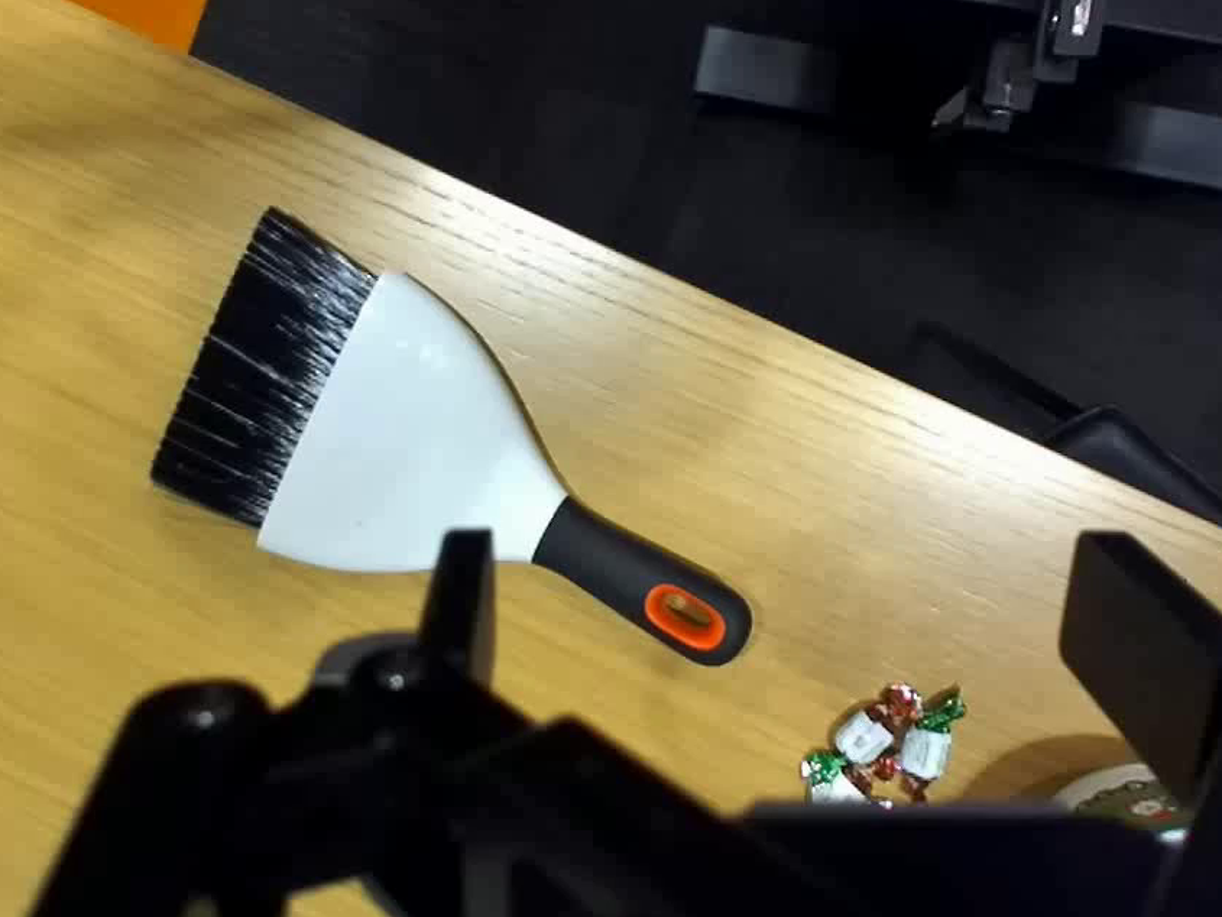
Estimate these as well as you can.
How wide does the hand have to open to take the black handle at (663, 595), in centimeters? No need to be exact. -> 3 centimeters
